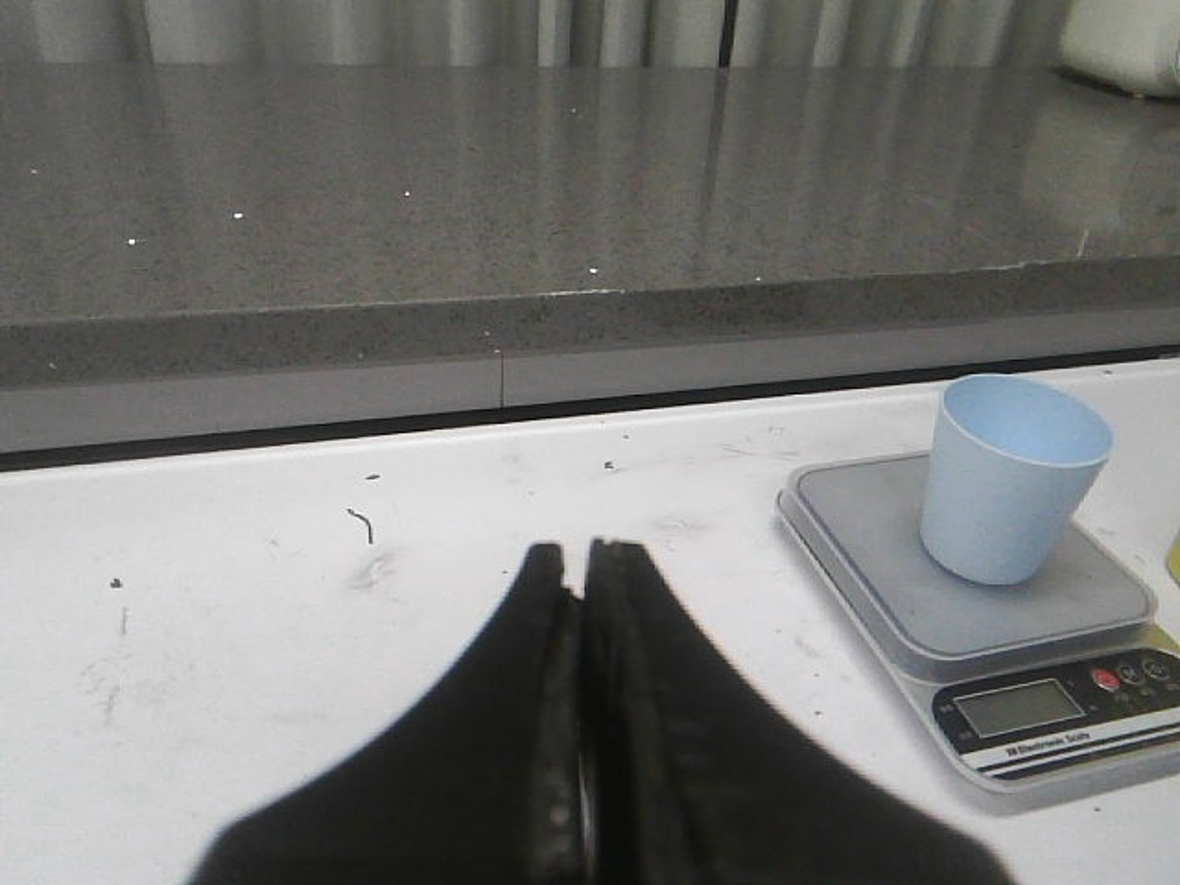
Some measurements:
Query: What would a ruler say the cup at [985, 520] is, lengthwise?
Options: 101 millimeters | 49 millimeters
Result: 101 millimeters
